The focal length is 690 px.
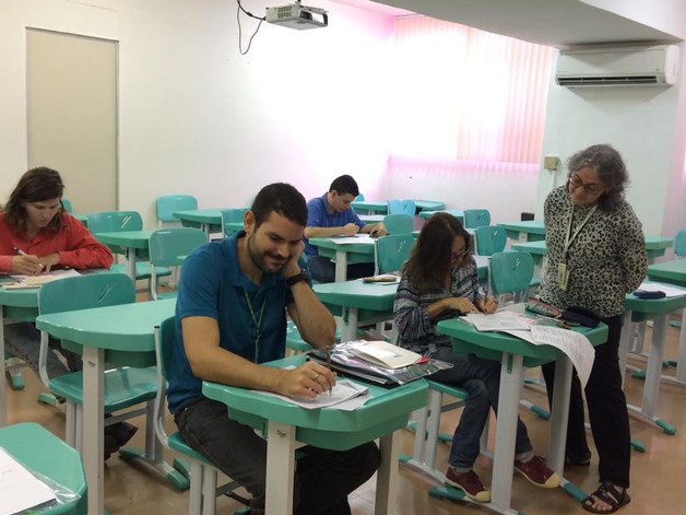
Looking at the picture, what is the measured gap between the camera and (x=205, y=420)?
76.9 inches

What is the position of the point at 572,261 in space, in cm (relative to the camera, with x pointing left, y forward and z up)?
(-95, 284, -2)

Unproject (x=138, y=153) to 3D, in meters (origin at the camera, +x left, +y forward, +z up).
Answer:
(1.92, 6.46, 0.98)

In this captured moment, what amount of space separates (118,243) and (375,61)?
525cm

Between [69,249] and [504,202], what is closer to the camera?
[69,249]

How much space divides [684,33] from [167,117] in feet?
15.4

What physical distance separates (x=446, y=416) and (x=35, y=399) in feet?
7.11

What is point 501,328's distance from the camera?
2.49 m

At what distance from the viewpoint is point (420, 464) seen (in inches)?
120

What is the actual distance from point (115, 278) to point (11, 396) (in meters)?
1.39

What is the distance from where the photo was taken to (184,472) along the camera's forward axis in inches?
111

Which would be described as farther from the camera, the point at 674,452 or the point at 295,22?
the point at 295,22

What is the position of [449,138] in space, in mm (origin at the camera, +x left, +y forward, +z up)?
(-1286, 8311, 1438)

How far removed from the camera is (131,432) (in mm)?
2872

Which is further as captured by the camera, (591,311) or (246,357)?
(591,311)

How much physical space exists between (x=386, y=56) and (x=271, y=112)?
83.5 inches

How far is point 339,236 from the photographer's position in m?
4.81

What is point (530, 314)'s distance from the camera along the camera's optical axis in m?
2.84

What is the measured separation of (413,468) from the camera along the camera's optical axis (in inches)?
120

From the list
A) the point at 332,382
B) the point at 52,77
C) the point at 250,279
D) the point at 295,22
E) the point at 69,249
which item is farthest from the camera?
the point at 52,77

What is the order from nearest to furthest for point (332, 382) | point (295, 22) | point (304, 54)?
point (332, 382) → point (295, 22) → point (304, 54)

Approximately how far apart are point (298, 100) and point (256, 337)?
6.07 m

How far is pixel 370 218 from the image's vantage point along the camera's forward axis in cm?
630
